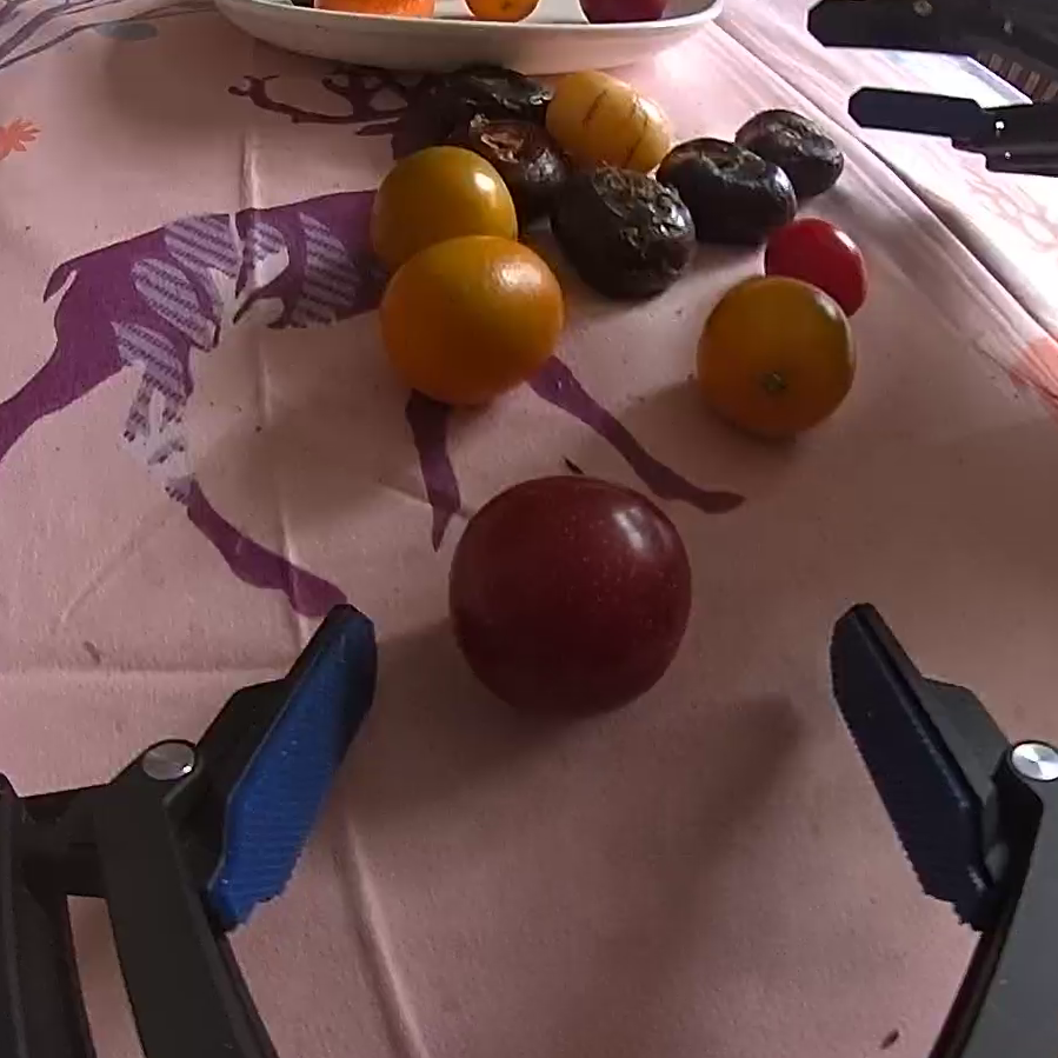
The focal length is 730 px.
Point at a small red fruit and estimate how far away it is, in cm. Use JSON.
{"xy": [817, 260], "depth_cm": 19.2}
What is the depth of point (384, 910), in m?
0.091
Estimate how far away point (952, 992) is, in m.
0.087
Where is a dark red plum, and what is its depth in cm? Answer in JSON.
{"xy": [570, 593], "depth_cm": 9.6}
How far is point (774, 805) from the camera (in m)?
0.111
